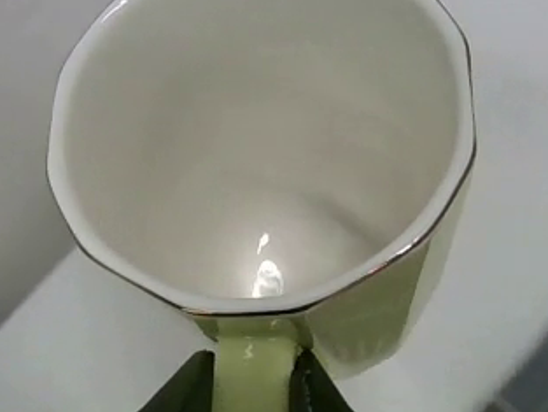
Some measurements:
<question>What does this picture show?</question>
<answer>It shows a close-up of an empty, light green mug with a white inside, its handle between the dark fingers of a gripper.</answer>
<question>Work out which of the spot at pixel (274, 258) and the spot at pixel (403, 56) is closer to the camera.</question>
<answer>the spot at pixel (403, 56)</answer>
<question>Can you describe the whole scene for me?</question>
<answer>A pale green cup with a white interior and a thin, dark shiny rim is seen from above, with its many-sided mouth facing the camera. Its green handle points toward the bottom of the picture, between two dark gripper fingers. The surroundings are plain white and grey, and a bright reflection shines inside the cup.</answer>
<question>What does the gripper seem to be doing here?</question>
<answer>It seems to be grasping a mug by its handle.</answer>
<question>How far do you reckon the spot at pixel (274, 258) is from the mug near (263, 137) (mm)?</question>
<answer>37 mm</answer>
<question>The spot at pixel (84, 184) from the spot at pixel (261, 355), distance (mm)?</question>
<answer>52 mm</answer>
